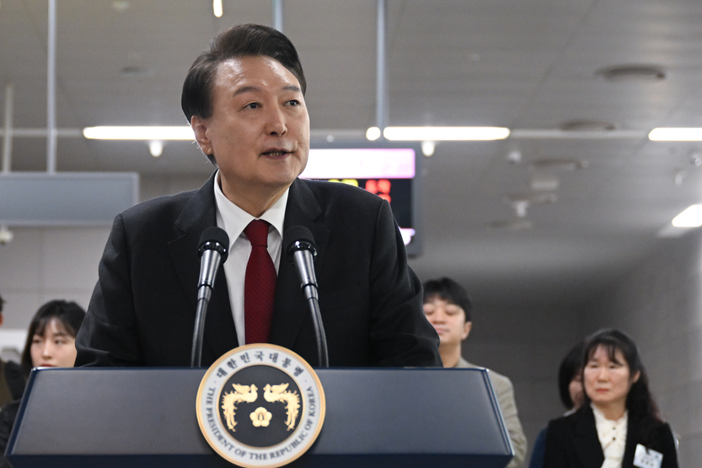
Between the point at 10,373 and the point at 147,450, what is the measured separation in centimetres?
350

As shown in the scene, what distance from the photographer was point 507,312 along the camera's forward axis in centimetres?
1971

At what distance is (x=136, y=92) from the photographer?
8.48 meters

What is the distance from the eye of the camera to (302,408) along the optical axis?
1.18 m

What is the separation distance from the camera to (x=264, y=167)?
63.4 inches

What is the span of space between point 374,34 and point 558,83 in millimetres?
1542

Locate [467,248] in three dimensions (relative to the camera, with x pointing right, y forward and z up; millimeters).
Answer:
(1313, 14597, -165)

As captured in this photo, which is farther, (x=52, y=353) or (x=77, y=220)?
(x=77, y=220)

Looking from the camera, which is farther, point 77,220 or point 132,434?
point 77,220

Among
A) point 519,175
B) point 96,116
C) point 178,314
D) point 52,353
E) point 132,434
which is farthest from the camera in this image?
point 519,175

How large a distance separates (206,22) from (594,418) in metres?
3.78

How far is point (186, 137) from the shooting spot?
31.6 feet

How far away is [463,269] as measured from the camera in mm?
16175

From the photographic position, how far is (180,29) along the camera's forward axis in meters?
7.27

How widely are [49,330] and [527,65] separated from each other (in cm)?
464

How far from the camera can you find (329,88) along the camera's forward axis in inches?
335

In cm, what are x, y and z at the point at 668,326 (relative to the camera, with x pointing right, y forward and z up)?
(353, 1447, -104)

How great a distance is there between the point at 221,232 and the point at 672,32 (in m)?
6.35

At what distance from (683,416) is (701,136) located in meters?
4.81

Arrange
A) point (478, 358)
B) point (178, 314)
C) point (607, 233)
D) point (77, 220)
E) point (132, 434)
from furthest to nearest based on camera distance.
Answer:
point (478, 358) > point (607, 233) > point (77, 220) > point (178, 314) > point (132, 434)

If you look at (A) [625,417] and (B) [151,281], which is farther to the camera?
(A) [625,417]

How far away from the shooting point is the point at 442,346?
4366 millimetres

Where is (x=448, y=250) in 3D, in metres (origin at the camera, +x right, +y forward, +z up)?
(1.12, 14.78, -0.20)
